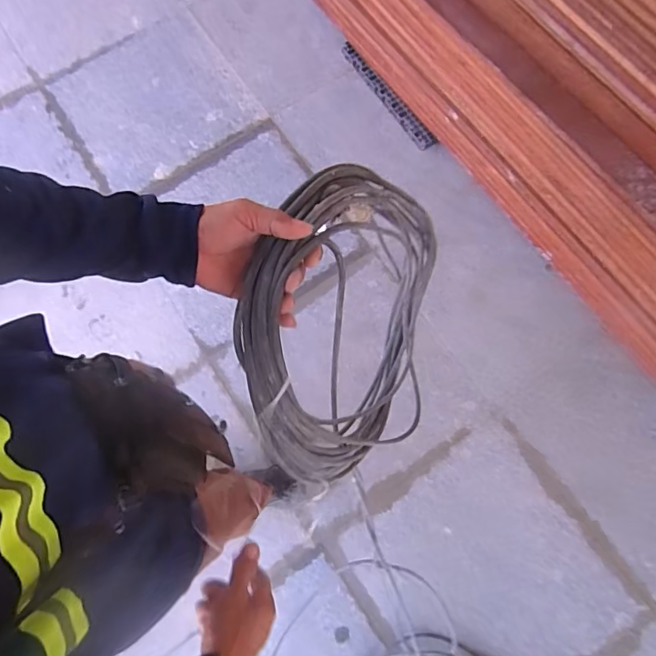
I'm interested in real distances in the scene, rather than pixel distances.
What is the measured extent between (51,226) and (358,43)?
4.862 feet

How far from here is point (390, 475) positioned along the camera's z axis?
1.278 m

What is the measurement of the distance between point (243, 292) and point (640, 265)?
1075 millimetres

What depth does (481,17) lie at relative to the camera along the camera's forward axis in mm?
1230

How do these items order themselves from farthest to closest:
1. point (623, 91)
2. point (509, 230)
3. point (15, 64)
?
point (15, 64), point (509, 230), point (623, 91)

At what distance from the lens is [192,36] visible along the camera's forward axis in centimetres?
171.5

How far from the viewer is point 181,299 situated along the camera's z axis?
1.438 m

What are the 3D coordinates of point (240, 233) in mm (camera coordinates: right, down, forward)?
(-84, -92, 463)

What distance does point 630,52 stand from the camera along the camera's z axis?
1073 mm

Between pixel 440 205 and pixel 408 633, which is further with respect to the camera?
pixel 440 205

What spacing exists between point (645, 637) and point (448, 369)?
0.802 meters

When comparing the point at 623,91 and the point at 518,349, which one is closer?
the point at 623,91

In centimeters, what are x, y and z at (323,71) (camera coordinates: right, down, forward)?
(-1.5, -88.1, 163.2)

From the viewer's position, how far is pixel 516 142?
1255 mm

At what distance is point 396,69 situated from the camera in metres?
1.512

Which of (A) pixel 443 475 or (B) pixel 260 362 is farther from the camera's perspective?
(A) pixel 443 475

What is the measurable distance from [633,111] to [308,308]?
95.8cm

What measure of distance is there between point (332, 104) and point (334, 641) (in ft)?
5.224

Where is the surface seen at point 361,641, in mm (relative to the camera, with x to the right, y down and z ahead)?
(81, 765, 1181)

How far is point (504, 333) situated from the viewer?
1383 millimetres

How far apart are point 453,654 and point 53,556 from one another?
114.2 centimetres

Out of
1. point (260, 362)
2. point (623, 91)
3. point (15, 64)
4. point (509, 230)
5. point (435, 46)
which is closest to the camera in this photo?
point (260, 362)

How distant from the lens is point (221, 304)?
141.5 centimetres
